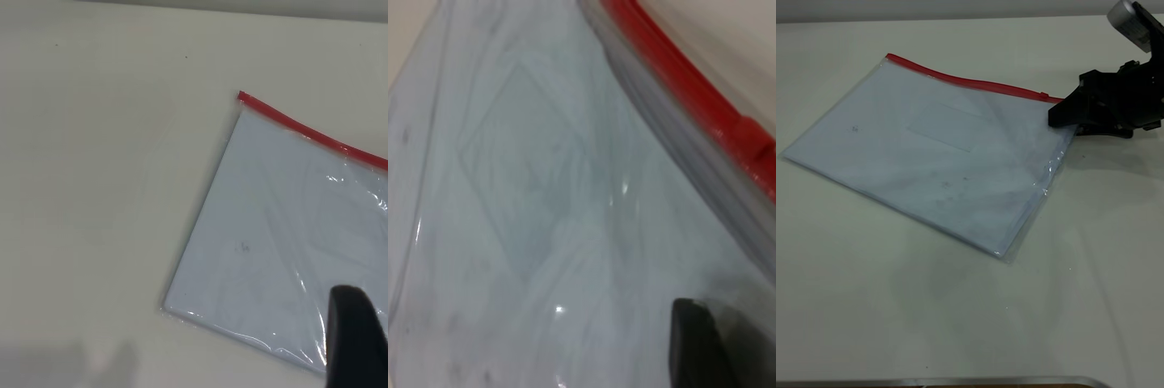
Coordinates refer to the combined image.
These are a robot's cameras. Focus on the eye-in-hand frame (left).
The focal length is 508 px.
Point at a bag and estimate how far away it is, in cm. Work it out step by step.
Pixel: (300, 241)
Endpoints: (303, 366), (386, 161)
Apparent size = sqrt((386 - 303)**2 + (366 - 161)**2) = 221 px
True size ~ 22.8 cm
Depth = focal length * true size / apparent size = 508 * 22.8 / 221 = 52.4 cm
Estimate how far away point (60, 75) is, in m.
0.467
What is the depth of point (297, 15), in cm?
58.4
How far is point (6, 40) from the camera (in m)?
0.461
